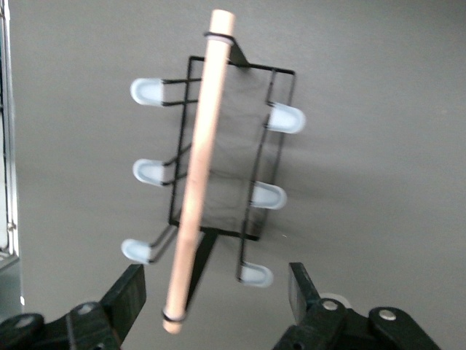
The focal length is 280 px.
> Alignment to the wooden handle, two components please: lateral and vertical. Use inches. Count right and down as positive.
0.1, -6.2
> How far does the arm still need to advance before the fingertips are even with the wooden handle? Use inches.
0.9
